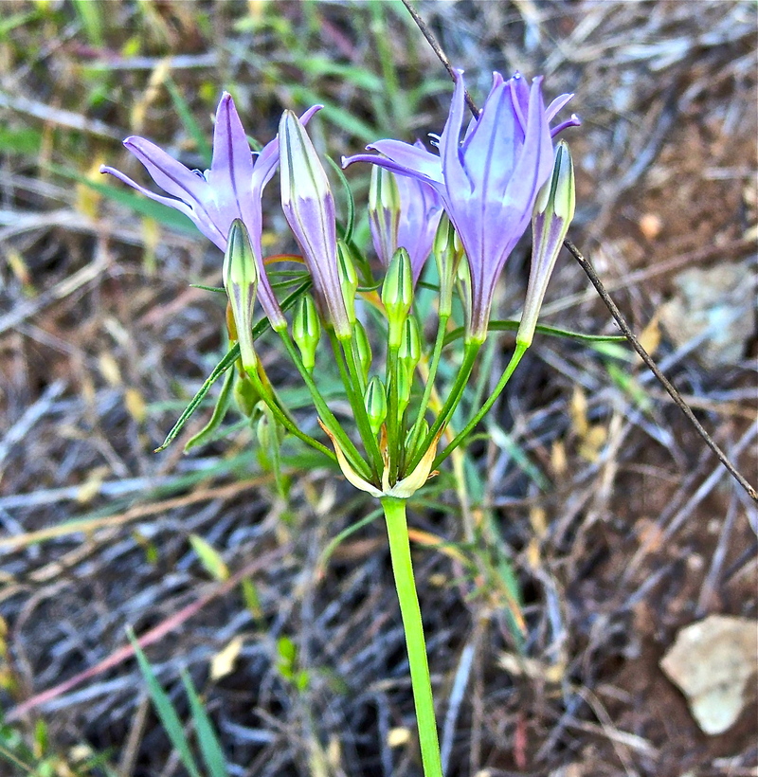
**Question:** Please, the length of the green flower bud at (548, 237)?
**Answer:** I'd say 2.2 centimetres.

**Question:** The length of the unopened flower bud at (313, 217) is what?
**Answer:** My estimate is 2.5 centimetres.

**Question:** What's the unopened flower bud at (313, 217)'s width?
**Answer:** 0.5 centimetres wide.

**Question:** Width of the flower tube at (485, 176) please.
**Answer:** About 2.7 centimetres, judging by the image.

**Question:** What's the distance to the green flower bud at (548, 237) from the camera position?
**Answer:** Roughly 12.9 centimetres from the viewpoint.

